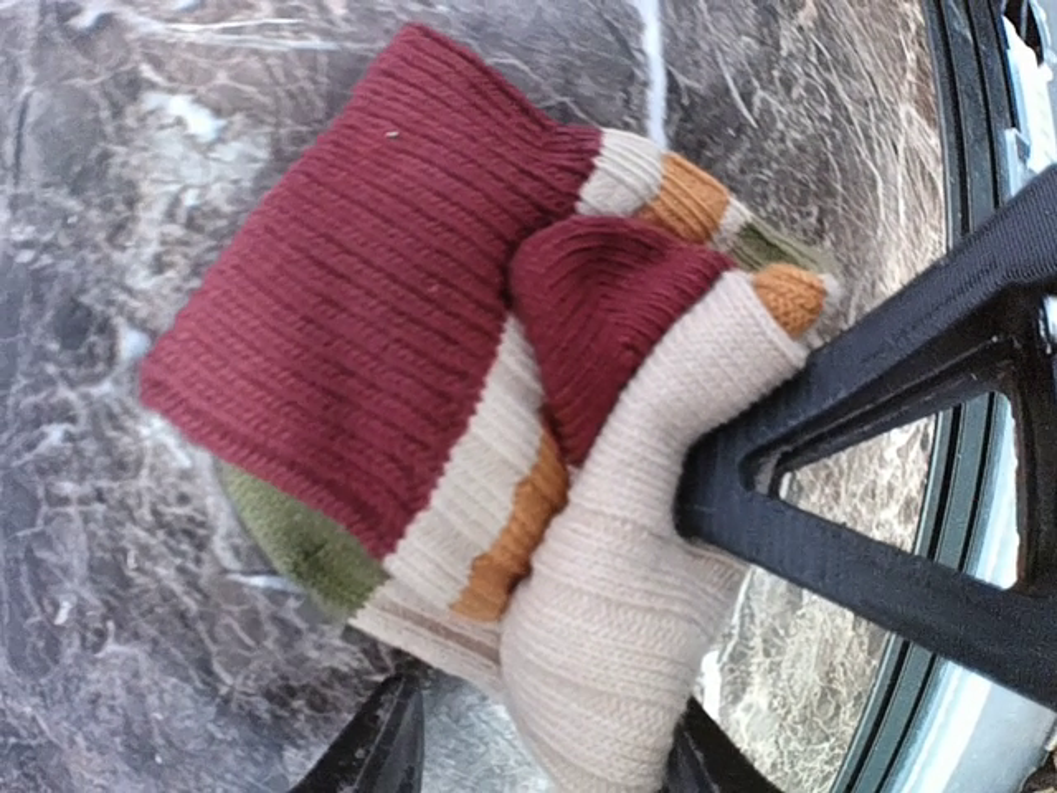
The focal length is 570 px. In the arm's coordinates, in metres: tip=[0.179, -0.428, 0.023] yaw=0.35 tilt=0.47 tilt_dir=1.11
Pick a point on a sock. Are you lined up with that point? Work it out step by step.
Sock: pixel (621, 603)
Spot straight below the gripper: (528, 699)
Error right in the picture ≈ 0.008 m
Error up in the picture ≈ 0.026 m
Picture right, in the arm's axes = (cos(yaw), sin(yaw)) = (cos(0.35), sin(0.35)) = (0.939, 0.343)
Picture up, in the arm's axes = (-sin(yaw), cos(yaw)) = (-0.343, 0.939)
Move = error right × picture right + error up × picture up = 0.008 × (0.939, 0.343) + 0.026 × (-0.343, 0.939) = (-0.001, 0.027) m
Goal = tip + move = (0.179, -0.428) + (-0.001, 0.027) = (0.178, -0.401) m
Length of the move = √((-0.001)² + 0.027²) = 0.027 m
Lined up (within 0.02 m)? 0.027 ≥ 0.02, so no
